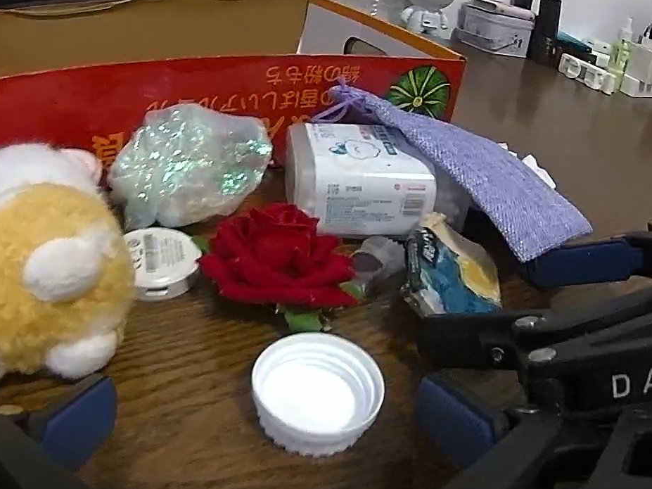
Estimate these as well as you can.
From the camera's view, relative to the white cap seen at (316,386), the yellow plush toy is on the left.
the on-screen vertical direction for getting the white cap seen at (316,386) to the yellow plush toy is up
